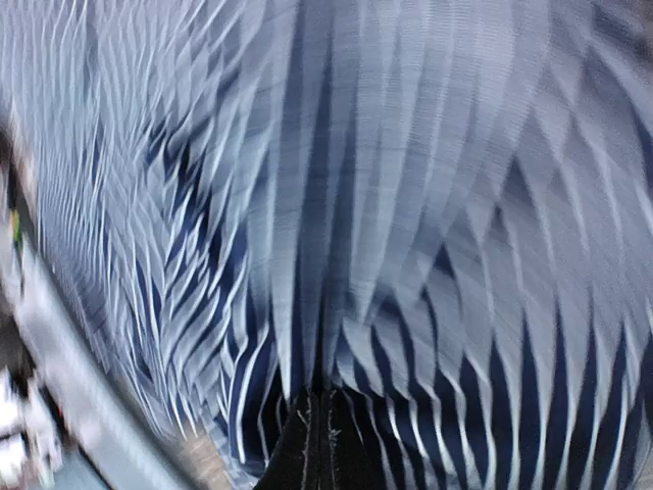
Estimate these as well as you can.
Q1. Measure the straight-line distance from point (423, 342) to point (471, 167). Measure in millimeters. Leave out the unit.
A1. 46

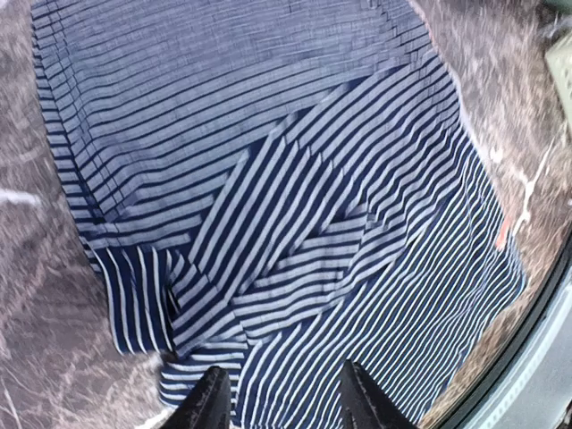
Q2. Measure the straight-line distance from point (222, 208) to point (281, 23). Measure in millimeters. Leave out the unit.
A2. 109

